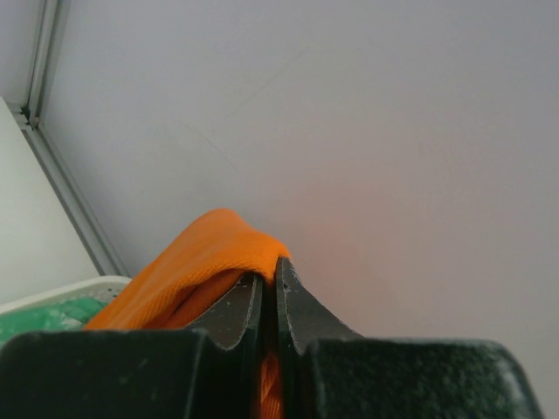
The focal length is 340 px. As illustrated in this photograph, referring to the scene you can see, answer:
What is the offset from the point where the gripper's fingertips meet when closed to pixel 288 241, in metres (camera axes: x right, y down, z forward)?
(0.014, 0.013, 0.242)

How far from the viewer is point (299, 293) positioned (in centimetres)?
9.6

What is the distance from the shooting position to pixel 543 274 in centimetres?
25.5

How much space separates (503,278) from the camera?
271mm

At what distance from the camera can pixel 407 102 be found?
285 mm

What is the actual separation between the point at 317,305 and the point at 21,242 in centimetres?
59.1

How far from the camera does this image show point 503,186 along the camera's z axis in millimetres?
257

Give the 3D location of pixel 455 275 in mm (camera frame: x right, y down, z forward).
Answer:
(152, 54, 293)

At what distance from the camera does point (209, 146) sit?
437 millimetres

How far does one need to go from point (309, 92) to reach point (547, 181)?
211 mm

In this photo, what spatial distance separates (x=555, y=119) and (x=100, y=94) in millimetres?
601

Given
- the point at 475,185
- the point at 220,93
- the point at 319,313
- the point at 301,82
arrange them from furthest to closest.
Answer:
the point at 220,93
the point at 301,82
the point at 475,185
the point at 319,313

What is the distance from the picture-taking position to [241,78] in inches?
15.11

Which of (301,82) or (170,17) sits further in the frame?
(170,17)

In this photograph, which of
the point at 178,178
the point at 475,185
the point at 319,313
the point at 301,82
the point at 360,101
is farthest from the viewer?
the point at 178,178

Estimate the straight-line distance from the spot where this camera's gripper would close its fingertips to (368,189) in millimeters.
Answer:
199

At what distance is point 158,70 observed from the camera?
18.30 inches

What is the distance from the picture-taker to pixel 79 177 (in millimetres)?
657

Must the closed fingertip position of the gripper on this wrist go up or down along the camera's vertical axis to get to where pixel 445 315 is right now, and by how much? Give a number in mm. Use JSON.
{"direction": "down", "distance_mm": 73}

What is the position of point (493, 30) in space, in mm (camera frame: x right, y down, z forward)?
(153, -130, 242)

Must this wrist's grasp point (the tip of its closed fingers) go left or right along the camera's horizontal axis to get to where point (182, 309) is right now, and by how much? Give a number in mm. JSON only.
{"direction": "left", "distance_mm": 30}

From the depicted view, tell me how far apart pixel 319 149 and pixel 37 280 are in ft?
1.497

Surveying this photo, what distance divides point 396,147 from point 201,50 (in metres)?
0.266

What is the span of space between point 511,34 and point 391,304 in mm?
242

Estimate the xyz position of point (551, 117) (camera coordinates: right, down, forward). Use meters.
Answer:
(0.187, -0.065, 0.233)

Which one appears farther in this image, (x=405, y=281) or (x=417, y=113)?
(x=405, y=281)

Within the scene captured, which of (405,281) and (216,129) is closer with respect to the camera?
(405,281)
